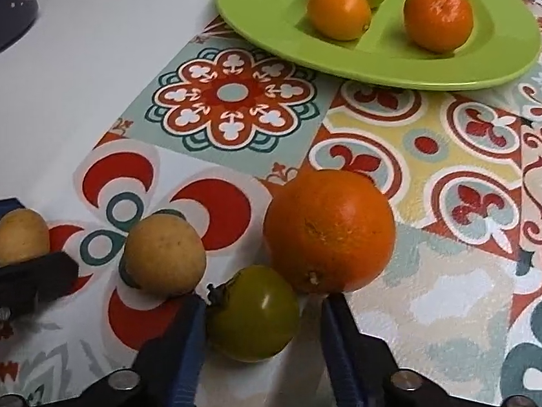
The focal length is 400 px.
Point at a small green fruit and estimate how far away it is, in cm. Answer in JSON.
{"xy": [253, 312], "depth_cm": 10.9}
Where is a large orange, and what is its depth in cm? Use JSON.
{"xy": [329, 230], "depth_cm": 10.8}
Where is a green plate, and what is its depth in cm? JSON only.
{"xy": [271, 11], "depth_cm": 22.7}
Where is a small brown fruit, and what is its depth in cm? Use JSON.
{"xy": [20, 236], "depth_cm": 13.2}
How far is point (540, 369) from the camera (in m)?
0.109
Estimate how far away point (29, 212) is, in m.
0.141
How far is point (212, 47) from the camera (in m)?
0.225
